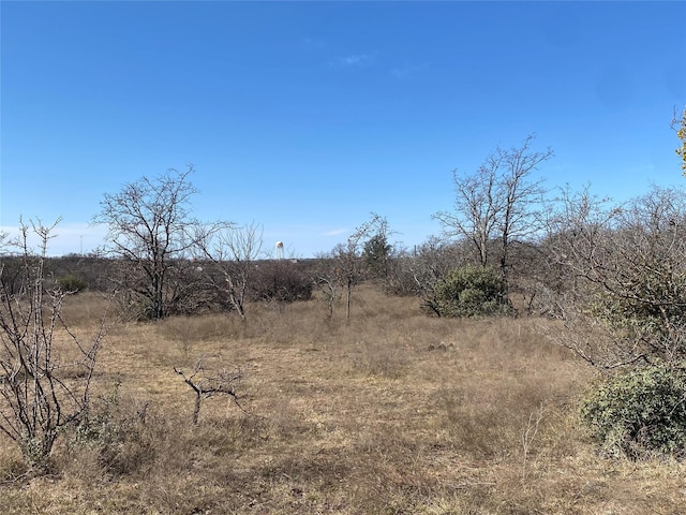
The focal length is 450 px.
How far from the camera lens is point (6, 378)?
158 inches

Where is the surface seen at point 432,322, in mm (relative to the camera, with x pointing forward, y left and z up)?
(13062, -2599, -1883)

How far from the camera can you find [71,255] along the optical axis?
1539 inches

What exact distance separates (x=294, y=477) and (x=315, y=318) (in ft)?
34.0

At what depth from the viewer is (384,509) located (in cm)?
321

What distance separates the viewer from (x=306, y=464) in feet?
13.5

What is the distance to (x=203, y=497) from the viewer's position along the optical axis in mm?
3361

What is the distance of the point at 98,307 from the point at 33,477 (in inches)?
575

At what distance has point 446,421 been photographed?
5254mm

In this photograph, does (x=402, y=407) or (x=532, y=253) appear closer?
(x=402, y=407)

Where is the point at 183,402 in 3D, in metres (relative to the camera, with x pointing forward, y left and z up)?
(6.11, 2.16, -1.97)

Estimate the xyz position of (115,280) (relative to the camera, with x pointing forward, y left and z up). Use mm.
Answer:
(16172, 8188, -828)

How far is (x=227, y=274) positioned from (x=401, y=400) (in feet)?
32.2

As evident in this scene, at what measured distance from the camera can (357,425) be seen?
5.20 metres

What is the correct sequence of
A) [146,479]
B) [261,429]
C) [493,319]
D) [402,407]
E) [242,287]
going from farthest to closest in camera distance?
[242,287] → [493,319] → [402,407] → [261,429] → [146,479]

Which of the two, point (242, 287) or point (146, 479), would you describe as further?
point (242, 287)

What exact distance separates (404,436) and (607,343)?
2414mm

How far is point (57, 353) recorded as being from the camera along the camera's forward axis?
9.42 meters

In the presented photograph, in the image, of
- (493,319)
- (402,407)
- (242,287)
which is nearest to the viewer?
(402,407)

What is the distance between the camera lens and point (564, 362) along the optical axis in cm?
748

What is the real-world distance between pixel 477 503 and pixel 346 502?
3.10 ft

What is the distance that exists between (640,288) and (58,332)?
1416 cm

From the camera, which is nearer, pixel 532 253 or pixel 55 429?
pixel 55 429
